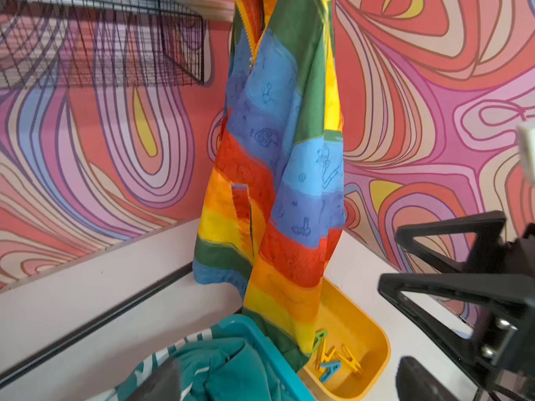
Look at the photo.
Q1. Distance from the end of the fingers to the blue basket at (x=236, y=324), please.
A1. 343 millimeters

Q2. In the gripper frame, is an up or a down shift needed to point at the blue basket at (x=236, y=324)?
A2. down

